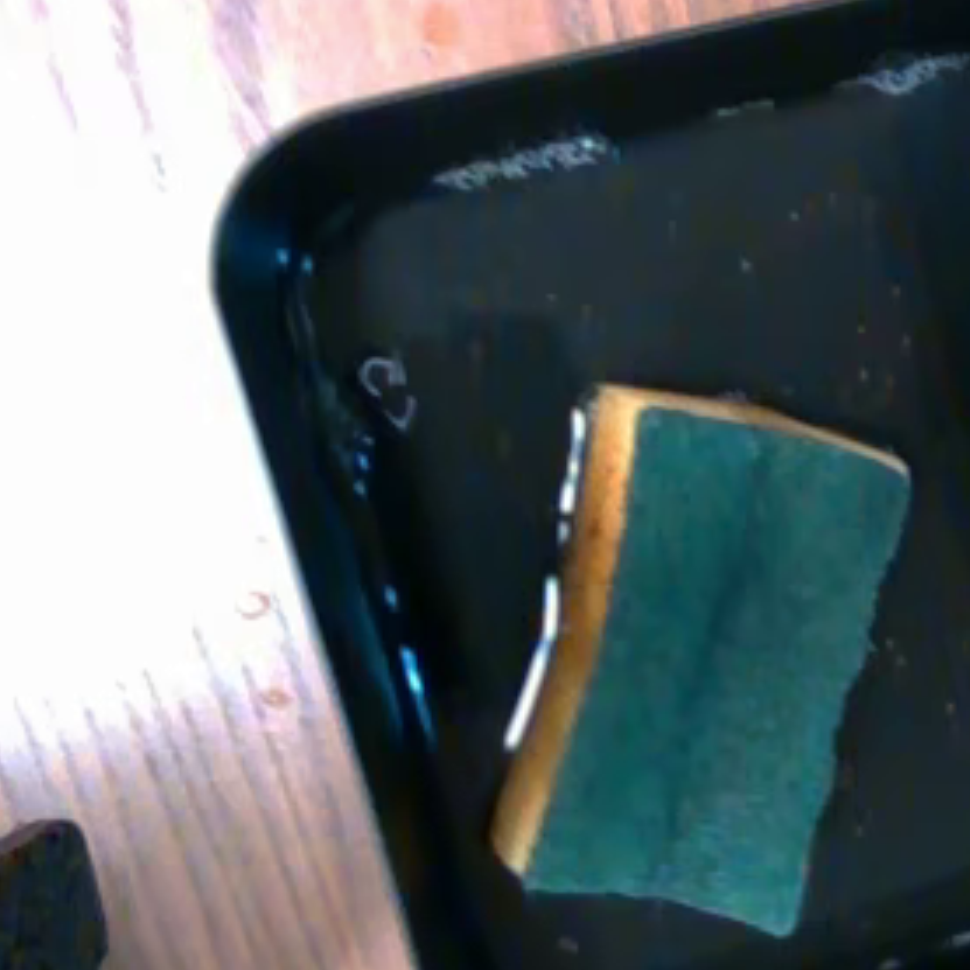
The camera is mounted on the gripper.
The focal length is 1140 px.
For a 0.034 m opening, is the green-and-yellow sponge @ <705, 681> narrow enough?
[A] Yes
[B] No
B
How far is the green-and-yellow sponge @ <705, 681> from where the picture was taken?
[A] 0.38 m
[B] 0.20 m
B
